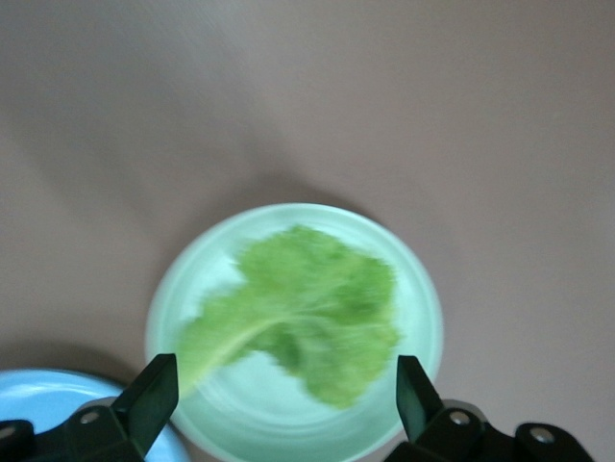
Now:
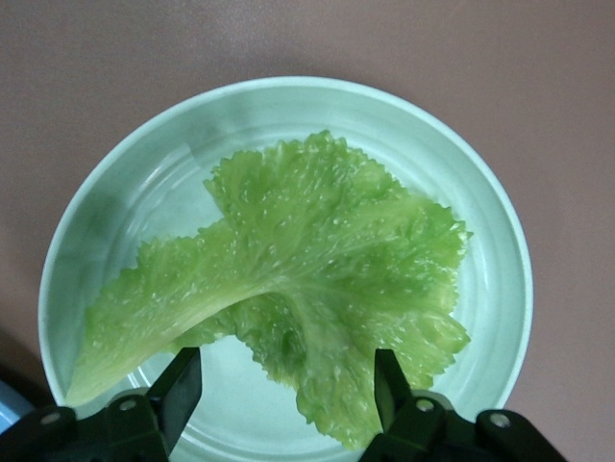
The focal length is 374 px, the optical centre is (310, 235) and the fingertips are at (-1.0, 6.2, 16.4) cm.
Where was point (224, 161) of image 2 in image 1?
[245, 250]
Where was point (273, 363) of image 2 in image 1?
[284, 365]
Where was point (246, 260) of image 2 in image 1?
[263, 305]
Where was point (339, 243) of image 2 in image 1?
[316, 289]
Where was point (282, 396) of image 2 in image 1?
[292, 384]
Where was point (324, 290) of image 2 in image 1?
[311, 317]
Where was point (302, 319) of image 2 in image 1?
[300, 336]
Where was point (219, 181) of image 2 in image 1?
[244, 262]
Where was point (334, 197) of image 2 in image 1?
[309, 262]
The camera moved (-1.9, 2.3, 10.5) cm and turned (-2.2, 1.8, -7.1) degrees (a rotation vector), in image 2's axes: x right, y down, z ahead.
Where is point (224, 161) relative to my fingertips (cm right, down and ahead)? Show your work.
Match in image 1: (245, 250)
Lens distortion: small
Without the rotation = (245, 250) rotated by (2.2, -1.8, 7.1) degrees = (232, 227)
Disparity in y = 227 - 161 = 66 px
Pixels from centre = 227 - 235 = -8 px
Depth = (focal length × move down - pixels from centre × move ahead) / disparity = (374 × 2.3 - (-8) × 10.5) / 66 = (860.2 - (-84)) / 66 = 944.2 / 66 = 14.3 cm
Right of the camera = (x - centre x) × depth / focal length = (224 - 310) × 14.3 / 374 = -3.3 cm
Down from the camera = (y - centre y) × depth / focal length = (161 - 235) × 14.3 / 374 = -2.8 cm
From the fingertips = (right, down, depth) - fingertips = (-3.3, -2.8, 14.3) - (-1.0, 6.2, 16.4) = (-2.3, -9.0, -2.1) cm
If I closed now, would that point be between the fingertips? no
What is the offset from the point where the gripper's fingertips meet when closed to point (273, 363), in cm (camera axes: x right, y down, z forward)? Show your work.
Match in image 1: (284, 365)
Lens distortion: small
Without the rotation = (284, 365) rotated by (2.2, -1.8, 7.1) degrees = (258, 345)
Disparity in y = 345 - 363 = -18 px
Pixels from centre = 345 - 235 = 110 px
Depth = (focal length × move down - pixels from centre × move ahead) / disparity = (374 × 2.3 - 110 × 10.5) / (-18) = (860.2 - 1155) / (-18) = -294.8 / (-18) = 16.4 cm
Right of the camera = (x - centre x) × depth / focal length = (273 - 310) × 16.4 / 374 = -1.6 cm
Down from the camera = (y - centre y) × depth / focal length = (363 - 235) × 16.4 / 374 = 5.6 cm
From the fingertips = (right, down, depth) - fingertips = (-1.6, 5.6, 16.4) - (-1.0, 6.2, 16.4) = (-0.6, -0.6, 0.0) cm
If I closed now, would that point be between the fingertips? yes
